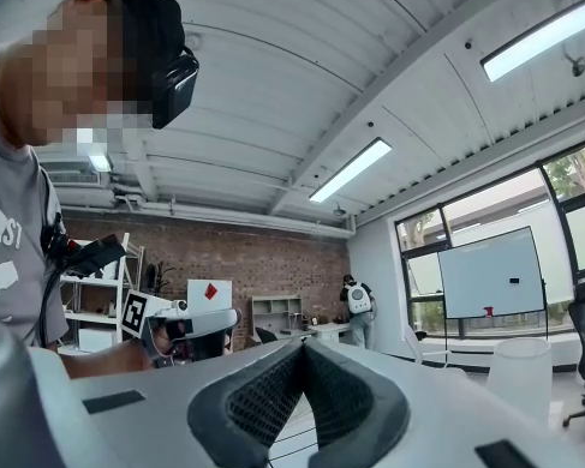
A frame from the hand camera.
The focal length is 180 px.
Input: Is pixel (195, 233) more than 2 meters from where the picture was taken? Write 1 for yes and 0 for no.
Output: 1
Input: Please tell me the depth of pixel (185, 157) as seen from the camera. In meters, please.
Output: 2.03
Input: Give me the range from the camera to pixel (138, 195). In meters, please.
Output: 2.17
